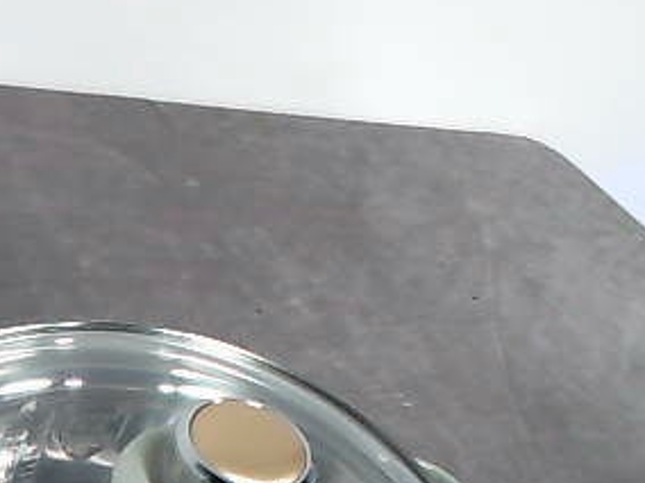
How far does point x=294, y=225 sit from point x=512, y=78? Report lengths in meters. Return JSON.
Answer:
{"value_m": 0.436}
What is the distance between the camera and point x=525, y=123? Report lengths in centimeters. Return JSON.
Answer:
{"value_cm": 122.1}
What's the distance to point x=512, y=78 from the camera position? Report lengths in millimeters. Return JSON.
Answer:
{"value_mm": 1163}
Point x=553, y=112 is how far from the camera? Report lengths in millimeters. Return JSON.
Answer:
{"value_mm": 1232}
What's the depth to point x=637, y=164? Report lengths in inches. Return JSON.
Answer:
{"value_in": 54.5}
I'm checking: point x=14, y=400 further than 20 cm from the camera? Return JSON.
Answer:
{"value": true}
